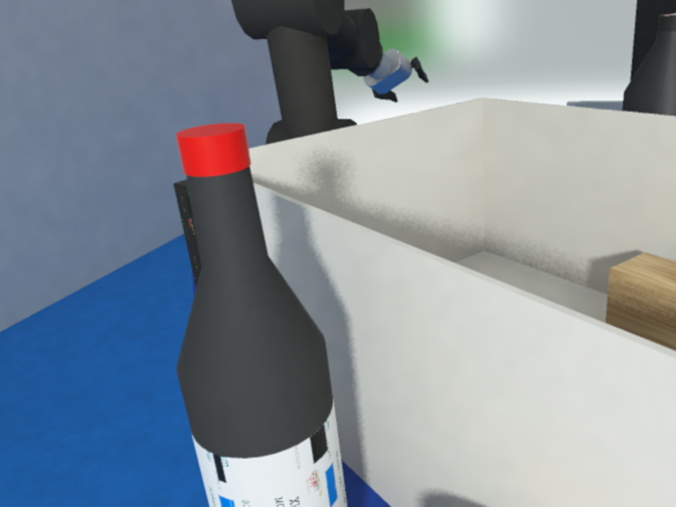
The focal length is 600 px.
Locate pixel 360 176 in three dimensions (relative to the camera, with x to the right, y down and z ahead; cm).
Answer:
(2.7, -9.0, 69.8)

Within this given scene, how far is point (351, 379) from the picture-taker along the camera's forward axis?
17.24 inches

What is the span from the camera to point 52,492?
1844 mm

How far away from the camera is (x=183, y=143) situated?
0.261 meters

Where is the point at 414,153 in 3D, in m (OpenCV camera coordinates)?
(0.095, -0.124, 0.734)

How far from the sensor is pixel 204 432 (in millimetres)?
296

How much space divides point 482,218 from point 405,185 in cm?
15.7

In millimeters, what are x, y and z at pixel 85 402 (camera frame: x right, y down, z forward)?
(-921, 546, 2259)

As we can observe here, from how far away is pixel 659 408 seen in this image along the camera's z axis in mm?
222

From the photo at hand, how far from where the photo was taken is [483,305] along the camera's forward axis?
0.290 m

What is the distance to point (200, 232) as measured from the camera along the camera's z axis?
277 mm

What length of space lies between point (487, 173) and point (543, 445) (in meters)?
0.570

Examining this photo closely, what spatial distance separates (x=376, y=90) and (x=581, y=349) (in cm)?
93.6

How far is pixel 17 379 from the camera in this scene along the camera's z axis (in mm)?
2464

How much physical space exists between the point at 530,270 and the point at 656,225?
19.0cm

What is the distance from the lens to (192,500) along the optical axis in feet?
5.710

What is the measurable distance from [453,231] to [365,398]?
0.427 metres
